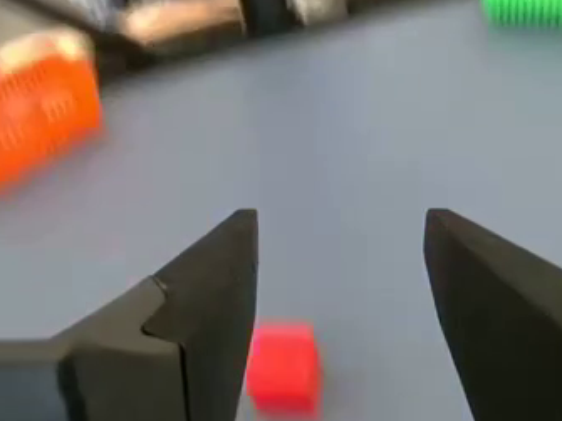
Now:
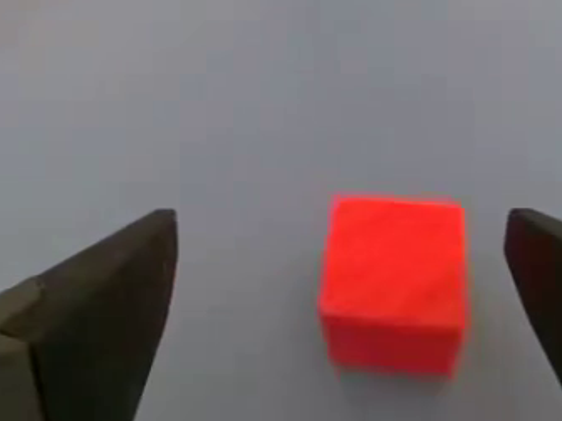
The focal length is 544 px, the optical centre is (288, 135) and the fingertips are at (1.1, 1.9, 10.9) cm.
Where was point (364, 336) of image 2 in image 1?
[268, 399]
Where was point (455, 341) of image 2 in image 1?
[311, 402]
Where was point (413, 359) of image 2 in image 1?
[293, 411]
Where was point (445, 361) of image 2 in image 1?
[309, 413]
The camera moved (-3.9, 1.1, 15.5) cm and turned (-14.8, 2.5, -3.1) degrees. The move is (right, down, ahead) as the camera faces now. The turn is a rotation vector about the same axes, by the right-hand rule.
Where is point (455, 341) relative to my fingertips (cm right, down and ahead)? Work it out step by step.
Same point in image 1: (311, 402)
Lens distortion: small
Corrected for the turn = (311, 402) rotated by (14.8, -2.5, 3.1) degrees = (277, 244)
Disparity in x = 277 - 455 = -178 px
Pixels from centre = 277 - 288 = -11 px
Depth = (focal length · move right - pixels from centre · move ahead) / disparity = (544 · (-3.9) - (-11) · 15.5) / (-178) = (-2121.6 - (-170.5)) / (-178) = -1951.1 / (-178) = 11.0 cm
Right of the camera = (x - centre x) · depth / focal length = (455 - 288) · 11.0 / 544 = 3.4 cm
Down from the camera = (y - centre y) · depth / focal length = (341 - 135) · 11.0 / 544 = 4.2 cm
Offset = (right, down, depth) - fingertips = (3.4, 4.2, 11.0) - (1.1, 1.9, 10.9) = (2.3, 2.3, 0.1) cm
Would the fingertips close on that exact spot? no
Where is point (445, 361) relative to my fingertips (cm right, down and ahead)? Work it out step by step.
Same point in image 1: (309, 413)
Lens distortion: small
Corrected for the turn = (309, 413) rotated by (14.8, -2.5, 3.1) degrees = (274, 253)
Disparity in x = 274 - 445 = -171 px
Pixels from centre = 274 - 288 = -14 px
Depth = (focal length · move right - pixels from centre · move ahead) / disparity = (544 · (-3.9) - (-14) · 15.5) / (-171) = (-2121.6 - (-217)) / (-171) = -1904.6 / (-171) = 11.1 cm
Right of the camera = (x - centre x) · depth / focal length = (445 - 288) · 11.1 / 544 = 3.2 cm
Down from the camera = (y - centre y) · depth / focal length = (361 - 135) · 11.1 / 544 = 4.6 cm
Offset = (right, down, depth) - fingertips = (3.2, 4.6, 11.1) - (1.1, 1.9, 10.9) = (2.1, 2.7, 0.2) cm
Would the fingertips close on that exact spot? no
